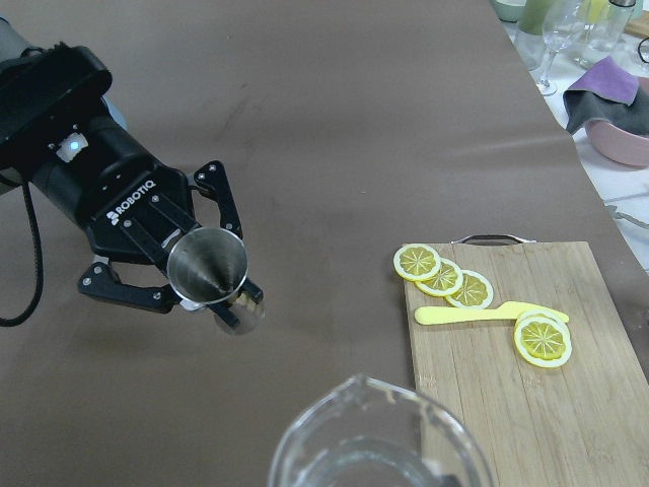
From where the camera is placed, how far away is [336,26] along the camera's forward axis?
1.01 meters

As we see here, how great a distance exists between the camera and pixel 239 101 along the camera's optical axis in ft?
2.79

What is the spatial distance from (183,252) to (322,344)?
0.911 feet

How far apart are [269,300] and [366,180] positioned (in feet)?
0.82

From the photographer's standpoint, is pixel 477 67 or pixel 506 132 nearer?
pixel 506 132

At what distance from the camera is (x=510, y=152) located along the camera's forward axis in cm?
73.8

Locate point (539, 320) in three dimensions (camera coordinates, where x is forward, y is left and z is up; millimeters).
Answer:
(521, -238, -87)

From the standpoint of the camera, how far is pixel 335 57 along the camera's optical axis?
93.5 centimetres

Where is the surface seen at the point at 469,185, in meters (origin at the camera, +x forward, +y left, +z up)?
(0.697, -0.213, 0.085)

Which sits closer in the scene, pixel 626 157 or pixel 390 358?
pixel 390 358

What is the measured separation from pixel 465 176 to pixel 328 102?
0.941ft

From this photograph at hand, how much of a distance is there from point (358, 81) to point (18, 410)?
0.73m

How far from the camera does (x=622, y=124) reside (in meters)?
0.80

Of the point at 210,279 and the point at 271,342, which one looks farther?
the point at 271,342

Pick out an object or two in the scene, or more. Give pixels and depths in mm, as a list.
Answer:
- jigger [208, 266]: 323 mm

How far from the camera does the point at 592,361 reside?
1.645 feet

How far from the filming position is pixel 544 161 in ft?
2.37

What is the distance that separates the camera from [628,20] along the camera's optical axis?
3.224 feet
